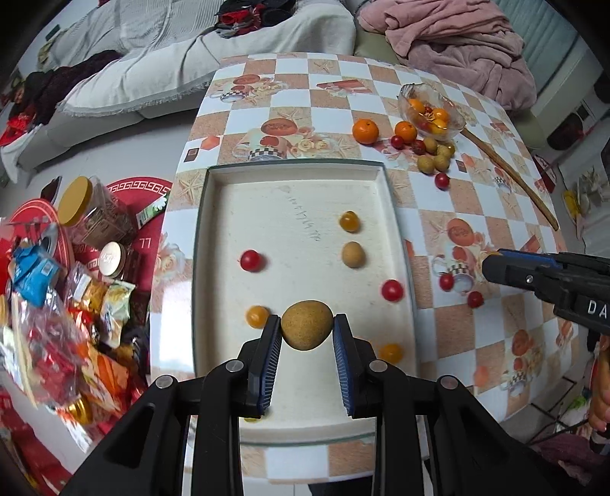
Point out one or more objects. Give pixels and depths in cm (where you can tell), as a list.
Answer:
- brown longan [307, 324]: 10.6 cm
- white tray [294, 179]: 27.7 cm
- glass bowl [458, 126]
- wooden stick [512, 174]
- checkered table [328, 95]: 33.7 cm

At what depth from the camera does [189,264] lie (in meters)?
0.242

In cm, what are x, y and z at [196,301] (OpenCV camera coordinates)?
(-10.6, 3.9, 20.4)

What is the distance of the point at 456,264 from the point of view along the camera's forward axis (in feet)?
0.859

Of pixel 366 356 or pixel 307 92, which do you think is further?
pixel 307 92

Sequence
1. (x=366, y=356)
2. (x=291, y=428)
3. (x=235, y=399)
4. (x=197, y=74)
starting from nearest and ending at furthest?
(x=235, y=399) < (x=366, y=356) < (x=291, y=428) < (x=197, y=74)

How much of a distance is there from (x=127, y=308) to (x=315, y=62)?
60.4cm

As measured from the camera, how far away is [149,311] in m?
0.360

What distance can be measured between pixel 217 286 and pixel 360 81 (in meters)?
0.452

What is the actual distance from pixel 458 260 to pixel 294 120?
1.012ft

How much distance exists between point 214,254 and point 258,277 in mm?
57

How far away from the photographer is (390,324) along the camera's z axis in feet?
0.765

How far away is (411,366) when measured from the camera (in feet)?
0.660

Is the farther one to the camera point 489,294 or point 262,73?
point 262,73

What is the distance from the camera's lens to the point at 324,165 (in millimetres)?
260

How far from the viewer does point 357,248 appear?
0.759 ft

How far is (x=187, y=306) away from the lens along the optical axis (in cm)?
22.9

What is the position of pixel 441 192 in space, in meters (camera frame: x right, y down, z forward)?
(0.195, -0.099, 0.293)
